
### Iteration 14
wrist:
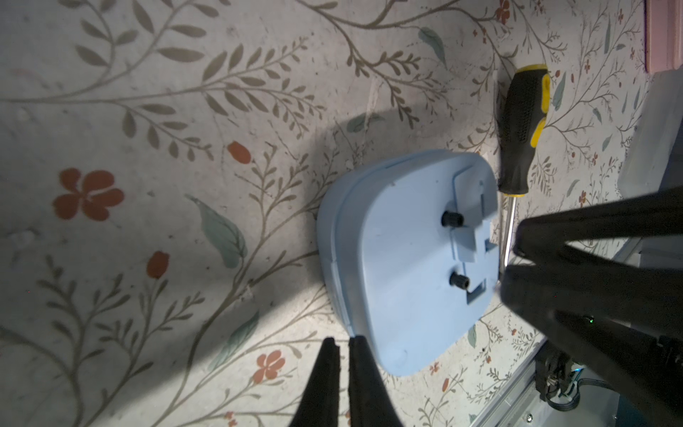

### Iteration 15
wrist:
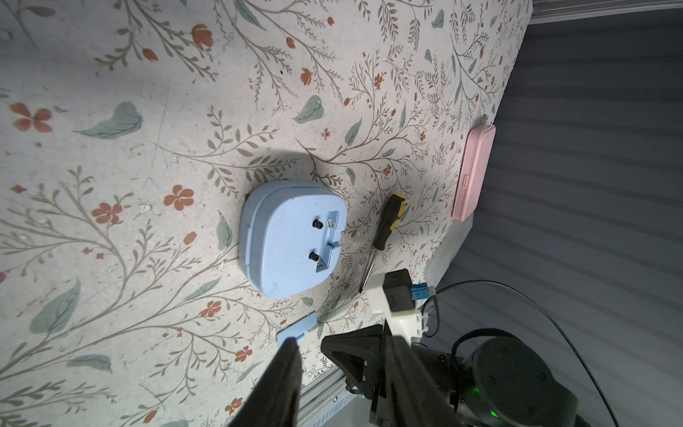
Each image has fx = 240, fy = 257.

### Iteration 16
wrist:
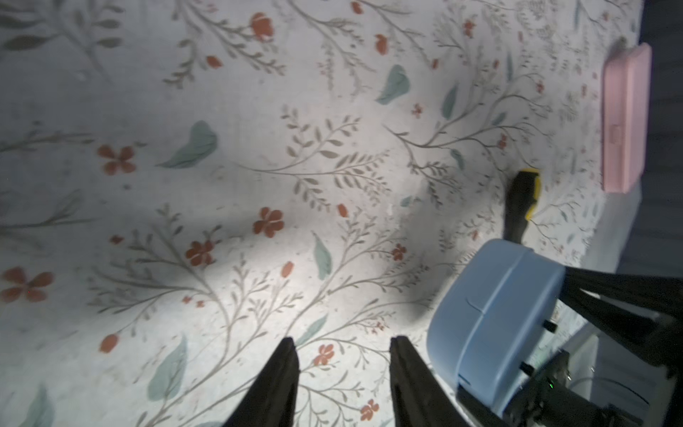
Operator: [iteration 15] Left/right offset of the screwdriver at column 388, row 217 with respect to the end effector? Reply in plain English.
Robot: The horizontal offset in the image from the tool tip to the screwdriver at column 388, row 217 is 67 millimetres right.
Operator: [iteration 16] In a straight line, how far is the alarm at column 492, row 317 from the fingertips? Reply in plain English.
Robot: The straight-line distance between the gripper tips and the alarm at column 492, row 317 is 84 millimetres.
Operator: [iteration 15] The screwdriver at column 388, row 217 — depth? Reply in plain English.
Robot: The screwdriver at column 388, row 217 sits 335 millimetres from the camera.
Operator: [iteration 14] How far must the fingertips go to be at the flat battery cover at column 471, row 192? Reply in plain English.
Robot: The distance separating the flat battery cover at column 471, row 192 from the fingertips is 83 millimetres.
